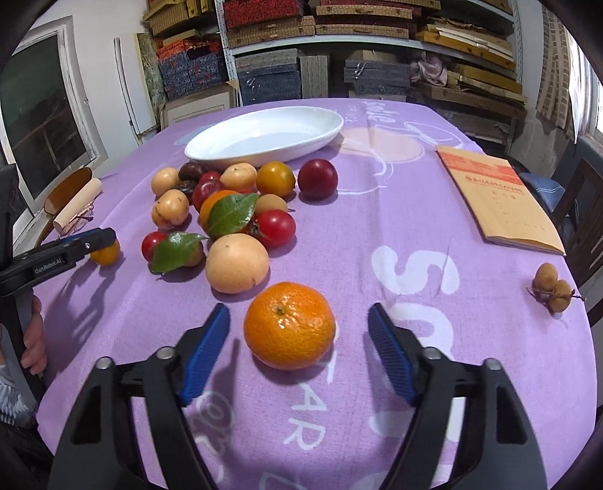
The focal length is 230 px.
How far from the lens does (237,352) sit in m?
0.132

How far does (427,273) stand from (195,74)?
180.8cm

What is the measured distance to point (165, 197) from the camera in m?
0.207

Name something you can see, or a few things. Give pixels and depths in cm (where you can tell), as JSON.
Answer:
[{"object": "bright tangerine", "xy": [289, 326], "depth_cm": 10.1}, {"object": "orange booklet", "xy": [498, 196]}]

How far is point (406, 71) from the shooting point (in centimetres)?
95.5

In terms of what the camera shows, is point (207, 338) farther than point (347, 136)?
No

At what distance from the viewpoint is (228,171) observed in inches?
9.41

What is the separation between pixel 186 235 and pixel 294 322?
0.395ft

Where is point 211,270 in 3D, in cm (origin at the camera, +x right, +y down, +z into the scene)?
(-5.9, 1.5, 15.0)

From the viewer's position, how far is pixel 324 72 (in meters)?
1.087

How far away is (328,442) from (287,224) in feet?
0.494

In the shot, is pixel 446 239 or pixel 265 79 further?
pixel 265 79

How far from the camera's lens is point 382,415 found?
9.6 centimetres

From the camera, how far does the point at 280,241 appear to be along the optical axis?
0.580ft

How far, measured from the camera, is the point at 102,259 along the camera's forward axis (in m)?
0.181

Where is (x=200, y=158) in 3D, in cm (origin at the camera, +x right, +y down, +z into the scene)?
(-12.5, -11.5, 26.4)

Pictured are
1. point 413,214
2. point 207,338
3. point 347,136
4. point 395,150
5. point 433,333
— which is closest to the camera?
point 207,338

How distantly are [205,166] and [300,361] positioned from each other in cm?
26.5
